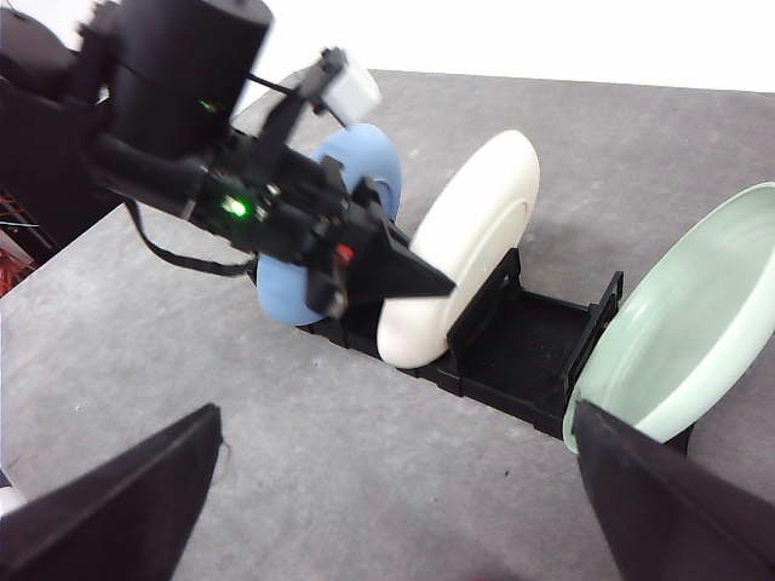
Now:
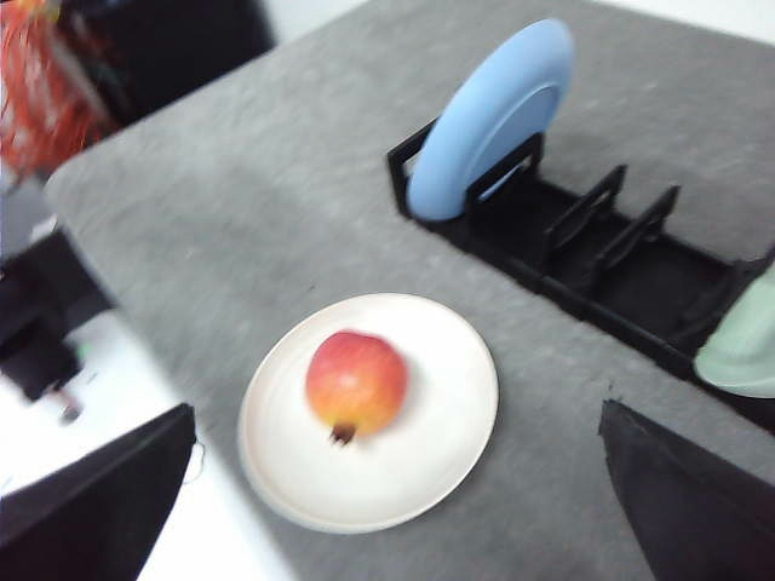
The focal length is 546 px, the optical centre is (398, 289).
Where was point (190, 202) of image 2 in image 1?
[76, 353]
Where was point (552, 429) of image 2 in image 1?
[446, 522]
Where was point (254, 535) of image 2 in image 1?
out of view
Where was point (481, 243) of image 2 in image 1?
[357, 337]
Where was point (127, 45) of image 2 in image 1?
[28, 192]
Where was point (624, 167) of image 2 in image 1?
hidden
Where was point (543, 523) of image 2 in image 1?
out of view
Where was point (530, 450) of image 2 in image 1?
[427, 552]
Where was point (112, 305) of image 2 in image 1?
[3, 483]
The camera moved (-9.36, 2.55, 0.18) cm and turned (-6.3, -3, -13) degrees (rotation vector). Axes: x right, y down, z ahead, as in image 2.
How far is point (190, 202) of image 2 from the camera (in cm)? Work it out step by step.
In image 1: (76, 353)
Lens distortion: small
Corrected for the turn = (76, 353) rotated by (6.3, 3, 13) degrees = (114, 224)
Disparity in x = 114 − 190 = -76 px
Pixels from centre = 114 − 398 = -284 px
Depth = (focal length × move right − pixels from centre × move ahead) / disparity = (546 × (-9.36) − (-284) × 0.18) / (-76) = (-5110.56 − (-51.12)) / (-76) = -5059.44 / (-76) = 66.6 cm
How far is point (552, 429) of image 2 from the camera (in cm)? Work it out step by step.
In image 1: (446, 522)
Lens distortion: small
Corrected for the turn = (446, 522) rotated by (6.3, 3, 13) degrees = (427, 463)
Disparity in x = 427 − 552 = -125 px
Pixels from centre = 427 − 398 = 29 px
Depth = (focal length × move right − pixels from centre × move ahead) / disparity = (546 × (-9.36) − 29 × 0.18) / (-125) = (-5110.56 − 5.22) / (-125) = -5115.78 / (-125) = 40.9 cm
